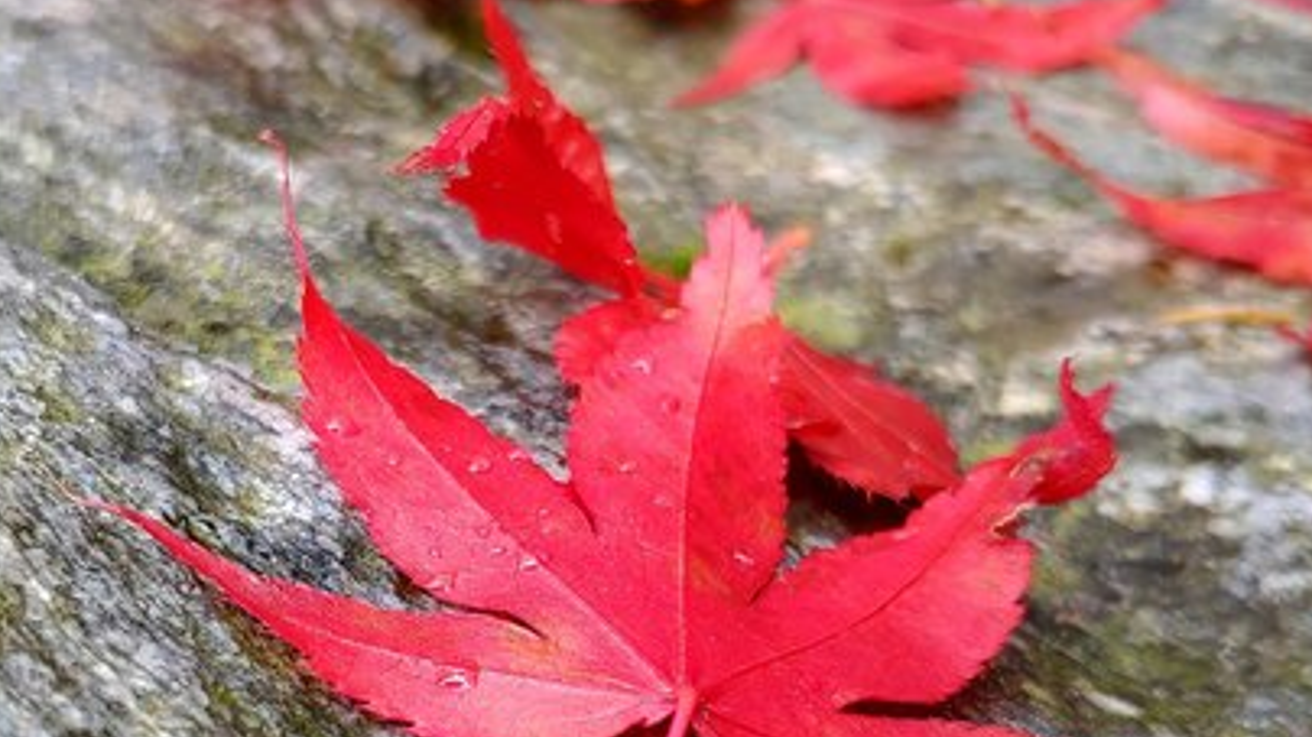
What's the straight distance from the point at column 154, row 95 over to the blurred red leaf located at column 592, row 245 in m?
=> Around 0.047m.
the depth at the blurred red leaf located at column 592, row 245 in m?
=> Around 0.179m.
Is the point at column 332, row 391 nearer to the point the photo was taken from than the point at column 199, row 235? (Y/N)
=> Y.
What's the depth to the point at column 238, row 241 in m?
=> Around 0.196m.
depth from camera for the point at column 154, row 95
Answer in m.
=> Around 0.209m.
